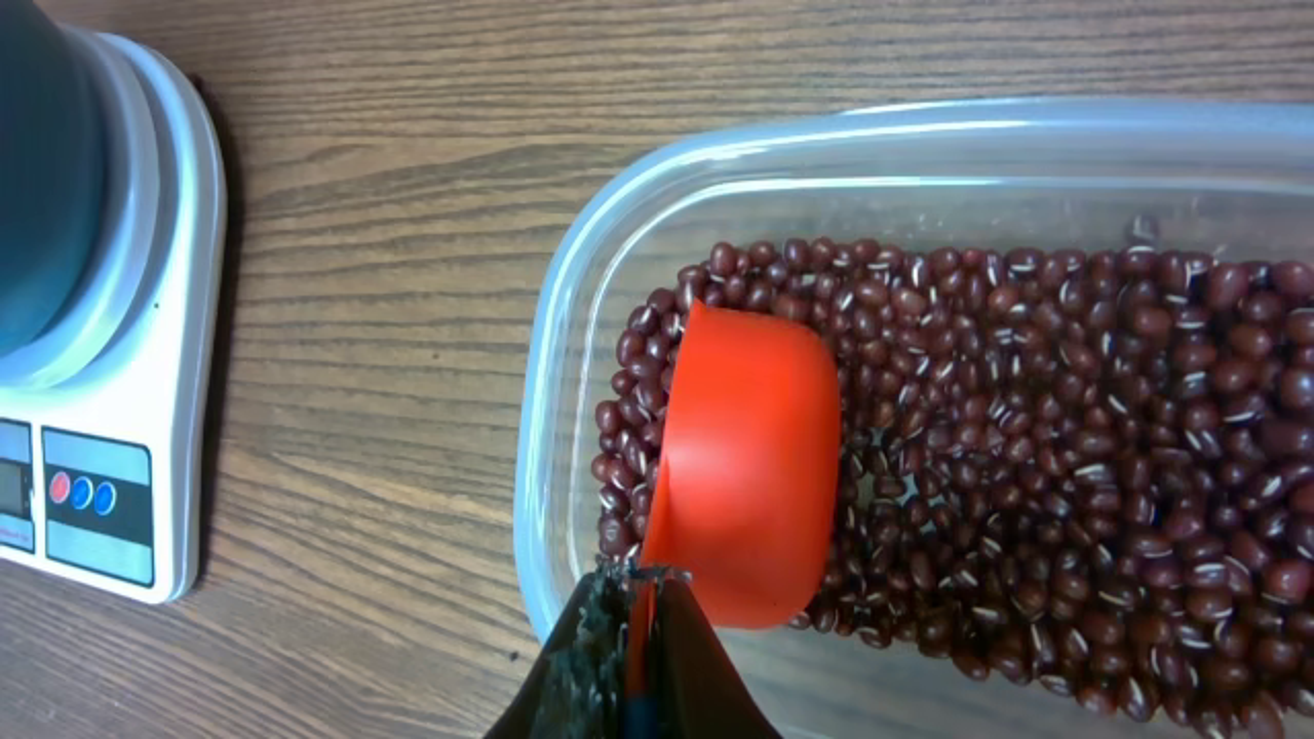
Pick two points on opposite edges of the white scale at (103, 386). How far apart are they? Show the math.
Real size: about 21.4 cm
Opposite edges: (89, 583), (132, 43)
Size in the image = sqrt((132 - 89)^2 + (583 - 43)^2) = 542 px
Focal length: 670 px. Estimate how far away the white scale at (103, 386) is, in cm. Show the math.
Depth = focal length * real size / size in the image = 670 * 21.4 / 542 = 26.5 cm
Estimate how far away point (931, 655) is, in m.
0.146
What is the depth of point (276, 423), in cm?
25.2
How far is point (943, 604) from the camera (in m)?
0.145
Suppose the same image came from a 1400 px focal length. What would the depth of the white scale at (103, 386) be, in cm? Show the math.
Depth = focal length * real size / size in the image = 1400 * 21.4 / 542 = 55.3 cm
